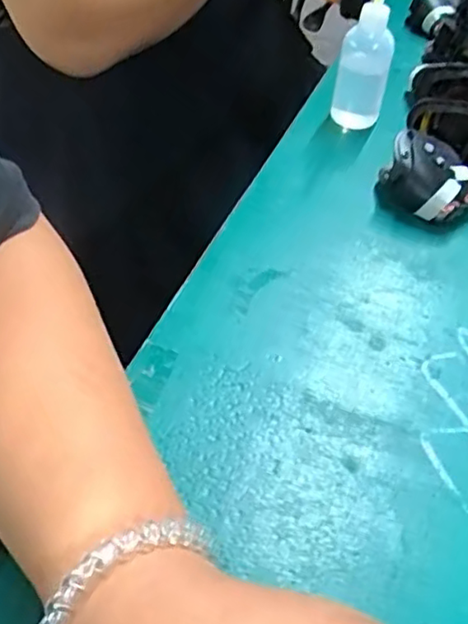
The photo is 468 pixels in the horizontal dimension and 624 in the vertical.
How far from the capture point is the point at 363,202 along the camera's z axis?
432 millimetres

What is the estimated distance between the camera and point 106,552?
0.612 ft

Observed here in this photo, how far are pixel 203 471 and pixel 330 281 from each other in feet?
0.468

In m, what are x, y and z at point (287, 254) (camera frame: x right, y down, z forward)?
(0.033, -0.035, 0.392)

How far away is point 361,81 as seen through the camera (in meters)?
0.487

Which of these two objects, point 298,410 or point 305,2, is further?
point 305,2

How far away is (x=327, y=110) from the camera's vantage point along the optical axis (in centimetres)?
50.2

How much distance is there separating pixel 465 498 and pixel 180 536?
5.69 inches

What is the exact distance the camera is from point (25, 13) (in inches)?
21.77

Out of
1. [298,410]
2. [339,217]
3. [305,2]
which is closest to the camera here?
[298,410]

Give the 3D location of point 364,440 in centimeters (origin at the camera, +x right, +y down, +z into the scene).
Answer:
(6.2, 6.1, 30.2)

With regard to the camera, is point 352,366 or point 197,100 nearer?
point 352,366

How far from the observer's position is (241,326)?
13.73 inches

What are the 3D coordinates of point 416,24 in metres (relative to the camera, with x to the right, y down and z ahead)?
(0.188, -0.295, 0.652)

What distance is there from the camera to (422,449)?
29.9 cm

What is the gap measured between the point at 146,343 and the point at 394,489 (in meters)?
0.144

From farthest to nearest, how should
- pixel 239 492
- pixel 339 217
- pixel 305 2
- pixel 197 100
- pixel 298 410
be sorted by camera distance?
1. pixel 305 2
2. pixel 197 100
3. pixel 339 217
4. pixel 298 410
5. pixel 239 492

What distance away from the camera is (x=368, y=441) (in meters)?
0.301

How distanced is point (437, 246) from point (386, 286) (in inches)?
2.22

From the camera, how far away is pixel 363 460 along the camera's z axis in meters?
0.294

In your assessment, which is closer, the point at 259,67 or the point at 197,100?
the point at 259,67

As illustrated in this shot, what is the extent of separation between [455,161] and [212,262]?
177mm
